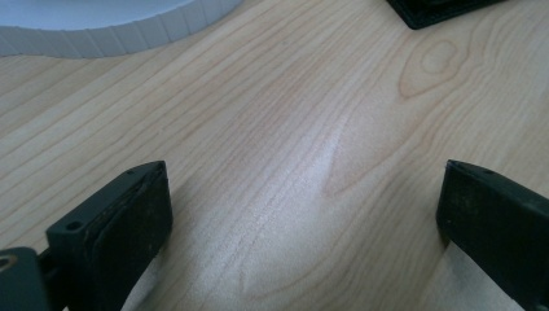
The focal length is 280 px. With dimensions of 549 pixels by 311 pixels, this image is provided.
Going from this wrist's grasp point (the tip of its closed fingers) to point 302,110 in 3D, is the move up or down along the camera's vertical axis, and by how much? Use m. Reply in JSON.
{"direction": "up", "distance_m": 0.026}

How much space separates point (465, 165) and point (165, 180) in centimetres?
8.5

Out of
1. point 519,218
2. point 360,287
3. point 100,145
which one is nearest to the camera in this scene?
point 519,218

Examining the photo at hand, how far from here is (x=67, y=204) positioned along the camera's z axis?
0.099m

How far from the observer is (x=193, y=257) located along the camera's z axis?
0.091m

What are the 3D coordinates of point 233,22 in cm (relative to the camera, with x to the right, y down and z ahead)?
(-2.0, -6.6, 13.9)

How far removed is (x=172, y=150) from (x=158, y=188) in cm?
3.4

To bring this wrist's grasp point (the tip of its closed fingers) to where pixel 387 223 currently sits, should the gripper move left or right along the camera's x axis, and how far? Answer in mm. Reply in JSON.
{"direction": "right", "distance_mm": 29}

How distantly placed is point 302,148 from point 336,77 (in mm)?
39

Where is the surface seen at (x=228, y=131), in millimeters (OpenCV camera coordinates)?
(-18, -10, 112)

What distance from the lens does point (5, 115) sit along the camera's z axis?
11.6cm

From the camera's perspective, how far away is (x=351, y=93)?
0.119 metres

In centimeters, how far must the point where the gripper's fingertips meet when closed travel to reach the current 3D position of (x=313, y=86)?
3.9

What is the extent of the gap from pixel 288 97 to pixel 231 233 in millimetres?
60

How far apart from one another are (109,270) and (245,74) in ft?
0.302

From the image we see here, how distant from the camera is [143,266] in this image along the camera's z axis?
2.78 inches

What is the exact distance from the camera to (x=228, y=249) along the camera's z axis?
0.092m

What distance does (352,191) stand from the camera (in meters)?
0.100

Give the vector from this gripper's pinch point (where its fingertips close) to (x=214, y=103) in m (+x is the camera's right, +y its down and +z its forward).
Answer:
(-0.035, -0.030, 0.004)

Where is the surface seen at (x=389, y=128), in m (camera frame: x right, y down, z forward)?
(0.045, -0.011, 0.111)

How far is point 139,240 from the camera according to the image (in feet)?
0.224

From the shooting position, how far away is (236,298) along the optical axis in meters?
0.085

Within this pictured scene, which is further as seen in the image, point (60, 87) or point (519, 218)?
point (60, 87)

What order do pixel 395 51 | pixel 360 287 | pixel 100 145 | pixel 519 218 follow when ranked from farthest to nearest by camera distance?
pixel 395 51 → pixel 100 145 → pixel 360 287 → pixel 519 218

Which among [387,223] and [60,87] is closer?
[387,223]

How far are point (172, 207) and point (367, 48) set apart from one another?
10.9cm

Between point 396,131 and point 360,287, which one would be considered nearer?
point 360,287
